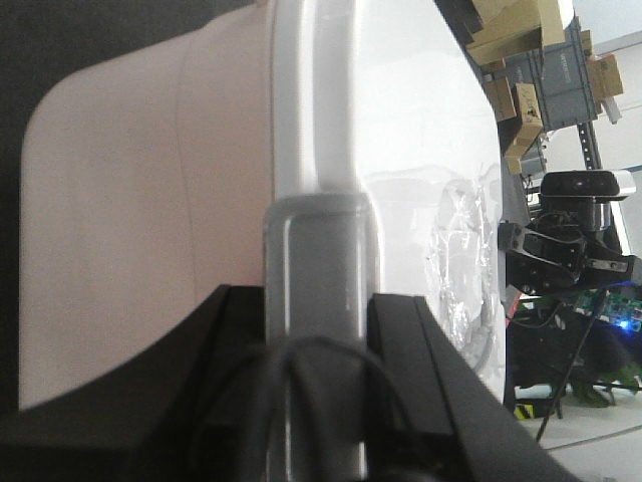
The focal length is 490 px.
Input: The point at (22, 340) is it farther from camera than the point at (173, 377)? Write 1 for yes and 0 for no.
Output: 1
Input: Next, the distance between the point at (428, 132) and the point at (22, 340).
Output: 16 cm
Input: closest to cam between the point at (428, 132) and the point at (456, 465)?
Output: the point at (456, 465)
Input: Tell me if the point at (507, 447) is farther away than the point at (71, 227). Write 1 for yes and 0 for no.
Output: 0
Input: does the point at (125, 127) exceed 10 cm in distance from the camera
Write 1 for yes and 0 for no.
Output: 1
Input: I need the actual distance from the point at (507, 447) to the point at (173, 377), not the on-screen one.
Output: 5 cm
